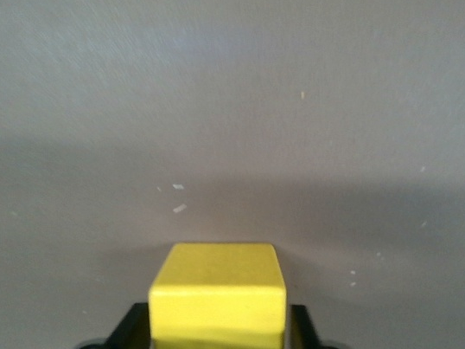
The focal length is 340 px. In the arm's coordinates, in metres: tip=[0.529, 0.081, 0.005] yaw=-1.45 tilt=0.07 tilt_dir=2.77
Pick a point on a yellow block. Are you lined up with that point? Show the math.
Yellow block: at (217, 328)
Spot straight below the gripper: (222, 320)
Error right in the image ≈ 0.002 m
Error up in the image ≈ 0.020 m (measured parallel to the ground, though from here the point appears below the landing spot)
Image right, in the arm's axes = (cos(yaw), sin(yaw)) = (cos(-1.45), sin(-1.45)) = (0.121, -0.993)
Image up, in the arm's axes = (-sin(yaw), cos(yaw)) = (0.993, 0.121)
Move = error right × image right + error up × image up = 0.002 × (0.121, -0.993) + 0.020 × (0.993, 0.121) = (0.020, 0.000) m
Goal = tip + move = (0.529, 0.081) + (0.020, 0.000) = (0.549, 0.081) m
Length of the move = √(0.020² + 0.000²) = 0.02000 m
Lined up (within 0.02 m)? 0.02000 ≥ 0.02, so no
